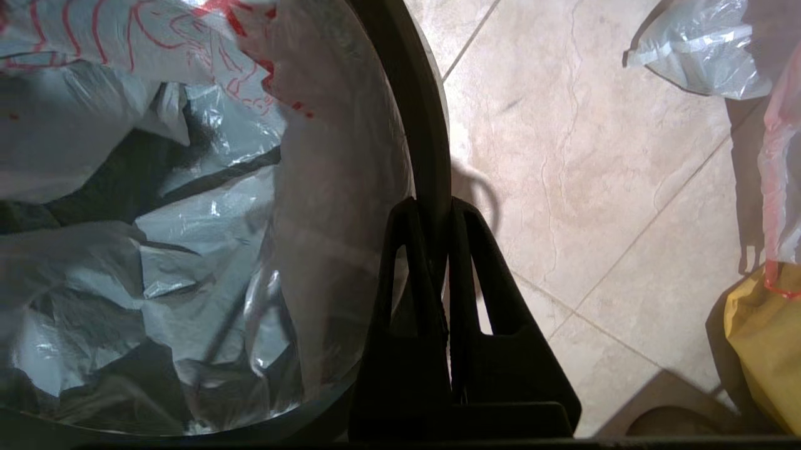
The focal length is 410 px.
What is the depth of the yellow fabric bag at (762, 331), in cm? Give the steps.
Actual size ~ 18.0 cm
Endpoints: (762, 269), (762, 408)
Size in pixels = 408 - 269 = 139 px
Distance from the camera = focal length * actual size / size in pixels = 410 * 18.0 / 139 = 53.1 cm
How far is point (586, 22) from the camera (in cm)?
40.3
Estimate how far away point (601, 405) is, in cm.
57.9
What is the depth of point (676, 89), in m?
0.434
